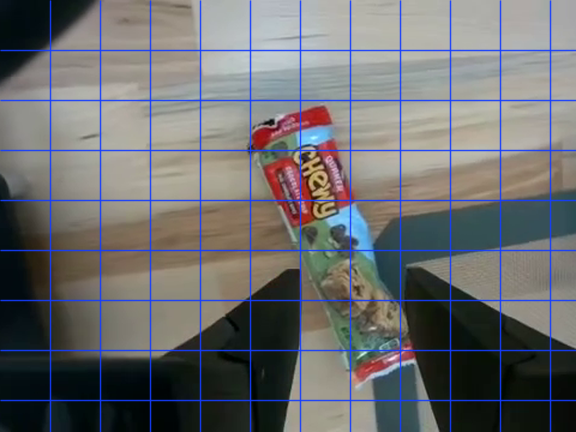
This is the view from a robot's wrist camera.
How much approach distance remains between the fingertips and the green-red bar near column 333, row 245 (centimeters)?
About 7.4 centimeters.
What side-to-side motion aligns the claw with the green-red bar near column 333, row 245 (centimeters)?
About 0.5 centimeters left.
